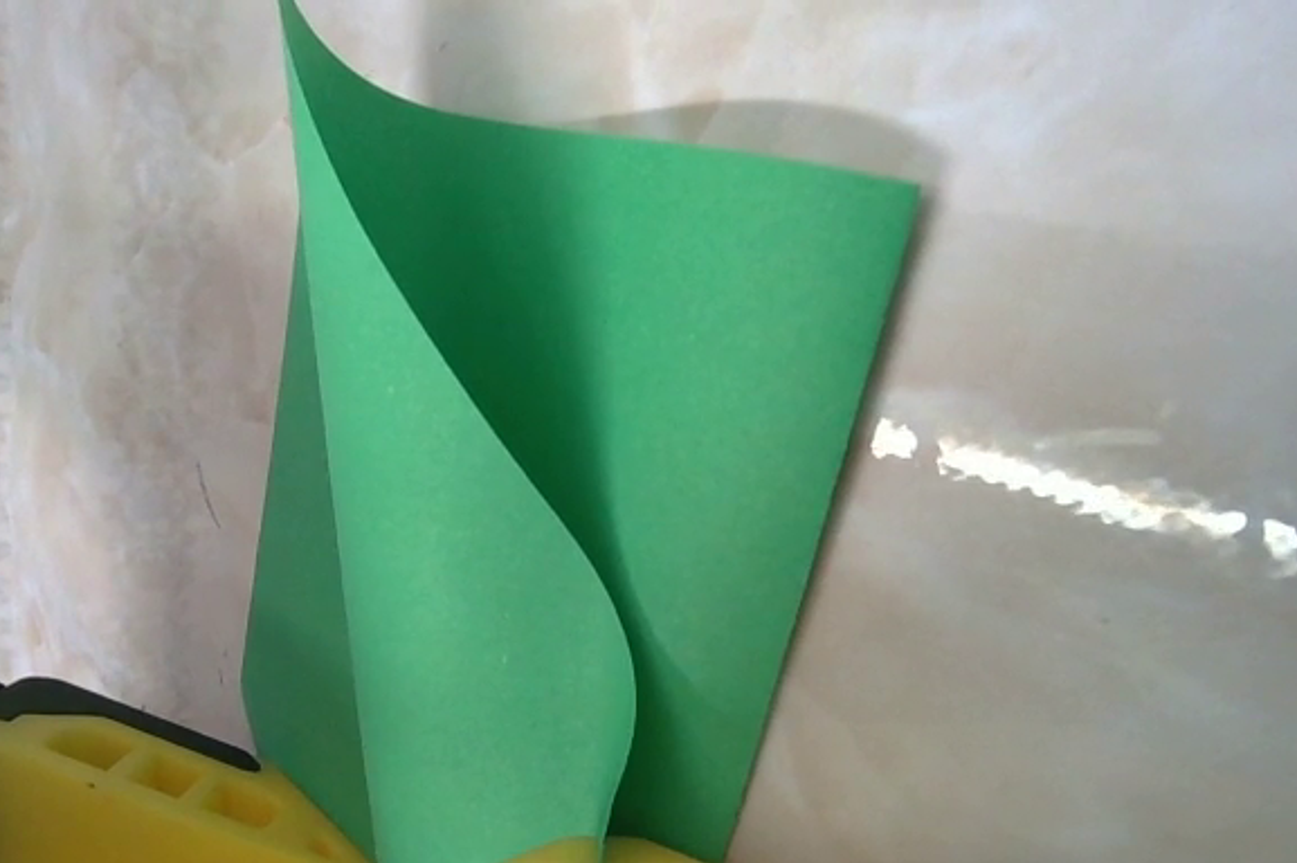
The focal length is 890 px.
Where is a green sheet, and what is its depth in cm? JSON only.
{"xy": [581, 353], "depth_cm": 8.5}
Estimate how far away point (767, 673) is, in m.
0.079
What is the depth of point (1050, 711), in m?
0.065
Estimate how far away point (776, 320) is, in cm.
7.3
